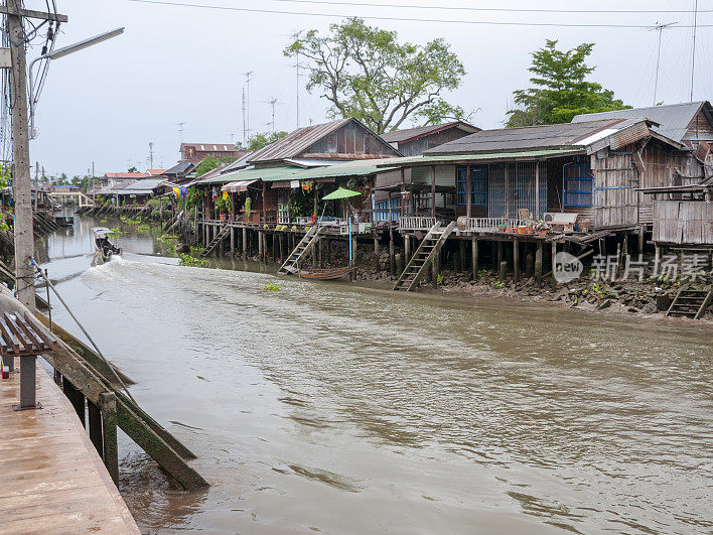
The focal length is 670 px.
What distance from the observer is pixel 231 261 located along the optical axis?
3606 cm

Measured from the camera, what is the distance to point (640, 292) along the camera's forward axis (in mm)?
17978

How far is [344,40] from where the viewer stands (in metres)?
48.3

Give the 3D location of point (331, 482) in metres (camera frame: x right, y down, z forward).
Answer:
(-0.28, 2.46, 7.65)

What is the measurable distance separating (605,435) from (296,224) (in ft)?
73.9

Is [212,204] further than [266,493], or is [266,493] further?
[212,204]

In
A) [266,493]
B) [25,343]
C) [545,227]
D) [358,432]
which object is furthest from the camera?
[545,227]

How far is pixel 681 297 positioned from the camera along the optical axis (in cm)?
1709

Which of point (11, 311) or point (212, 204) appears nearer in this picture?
point (11, 311)

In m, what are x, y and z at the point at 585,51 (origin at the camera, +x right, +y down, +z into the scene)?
(13.82, -13.01, 39.88)

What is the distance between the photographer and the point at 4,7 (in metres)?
10.6

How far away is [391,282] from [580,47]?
79.2 ft

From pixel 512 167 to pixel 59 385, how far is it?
665 inches

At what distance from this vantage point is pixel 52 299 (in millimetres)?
22756

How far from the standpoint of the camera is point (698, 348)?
1400cm

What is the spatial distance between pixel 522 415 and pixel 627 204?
13.7m

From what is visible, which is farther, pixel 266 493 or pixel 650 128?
pixel 650 128

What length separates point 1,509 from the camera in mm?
4635

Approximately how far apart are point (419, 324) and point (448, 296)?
430cm

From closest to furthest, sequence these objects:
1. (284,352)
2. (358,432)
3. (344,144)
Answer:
(358,432) → (284,352) → (344,144)

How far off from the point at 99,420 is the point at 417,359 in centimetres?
744

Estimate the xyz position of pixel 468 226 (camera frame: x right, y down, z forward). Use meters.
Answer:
(3.63, -1.34, 21.46)

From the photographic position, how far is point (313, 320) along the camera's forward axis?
17848 millimetres
